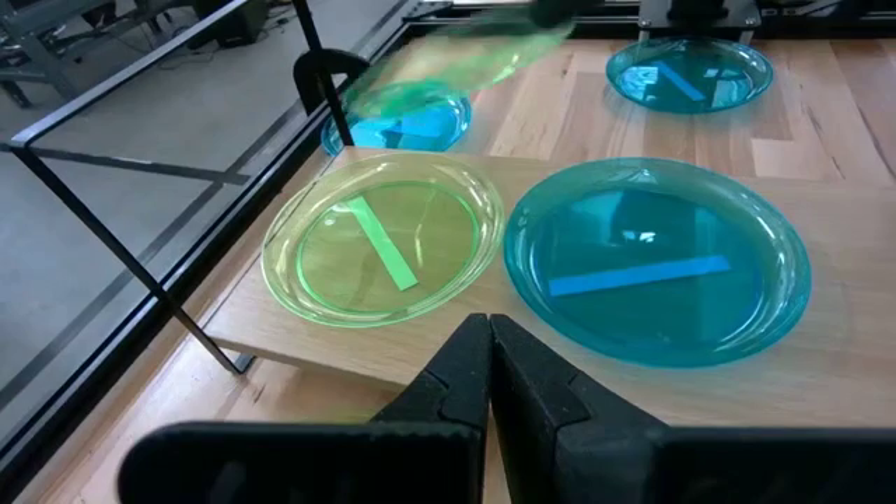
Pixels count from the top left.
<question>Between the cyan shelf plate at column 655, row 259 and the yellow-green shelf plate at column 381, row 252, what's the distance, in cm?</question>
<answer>That's roughly 17 cm.</answer>
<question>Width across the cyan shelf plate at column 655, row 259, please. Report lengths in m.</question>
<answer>0.16 m, roughly.</answer>
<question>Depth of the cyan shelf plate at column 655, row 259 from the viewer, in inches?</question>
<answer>I'd estimate 10 in.</answer>
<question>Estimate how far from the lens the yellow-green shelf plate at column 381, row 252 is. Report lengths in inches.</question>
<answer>The camera is 12 in from the yellow-green shelf plate at column 381, row 252.</answer>
